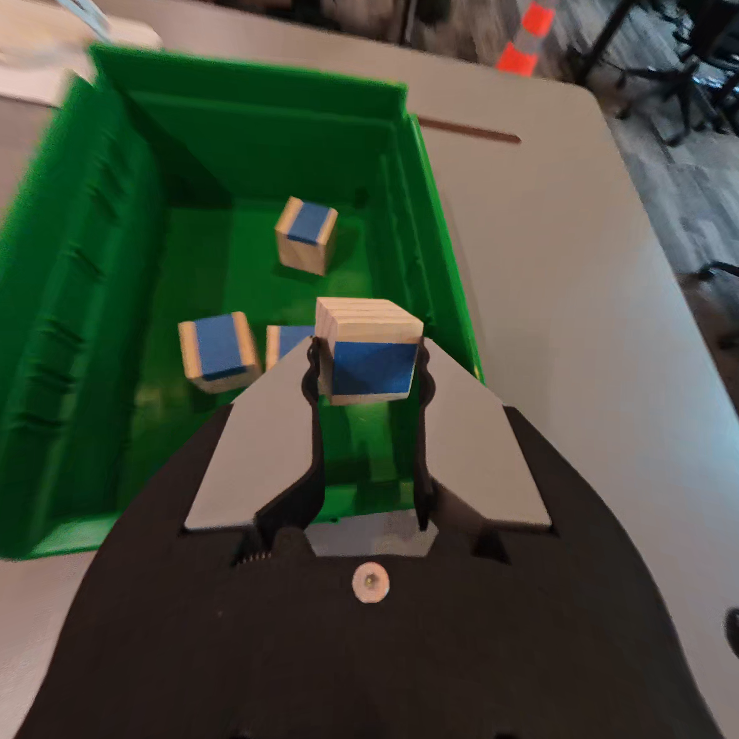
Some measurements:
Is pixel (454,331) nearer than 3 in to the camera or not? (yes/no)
No.

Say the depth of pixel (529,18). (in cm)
119.3 cm.

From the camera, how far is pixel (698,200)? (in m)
1.785 m.

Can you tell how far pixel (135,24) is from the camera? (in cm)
36.8 cm.

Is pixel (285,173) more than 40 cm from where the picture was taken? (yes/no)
No.

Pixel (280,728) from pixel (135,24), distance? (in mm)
622 mm.

